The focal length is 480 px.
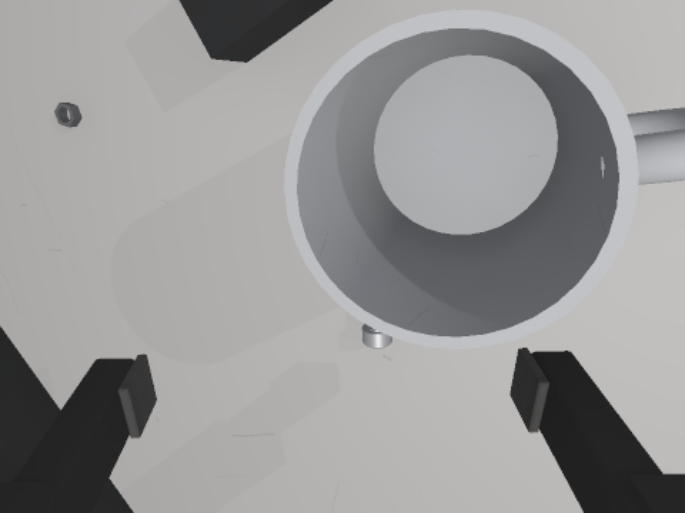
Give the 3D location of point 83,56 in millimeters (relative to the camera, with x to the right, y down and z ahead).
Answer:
(-112, -87, 203)

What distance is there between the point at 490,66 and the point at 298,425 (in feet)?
0.59

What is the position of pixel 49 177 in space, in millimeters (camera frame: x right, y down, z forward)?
(-144, -39, 229)

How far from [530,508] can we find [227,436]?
0.490 ft

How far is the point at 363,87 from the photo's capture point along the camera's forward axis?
0.391 ft

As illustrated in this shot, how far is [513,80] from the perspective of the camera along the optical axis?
0.16 metres

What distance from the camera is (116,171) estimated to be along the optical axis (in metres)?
0.22

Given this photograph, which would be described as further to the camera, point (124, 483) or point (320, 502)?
point (124, 483)

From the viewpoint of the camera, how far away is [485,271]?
13.9 cm

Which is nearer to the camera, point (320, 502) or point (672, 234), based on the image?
point (672, 234)

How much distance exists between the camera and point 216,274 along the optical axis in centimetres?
22.1

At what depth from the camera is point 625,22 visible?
0.15m

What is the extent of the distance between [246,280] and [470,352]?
0.10m

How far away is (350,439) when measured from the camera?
23.0 centimetres

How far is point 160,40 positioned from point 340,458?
206 mm

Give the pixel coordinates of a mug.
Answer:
(484, 175)

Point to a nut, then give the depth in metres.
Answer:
(63, 114), 0.213 metres

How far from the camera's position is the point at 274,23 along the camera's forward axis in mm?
160
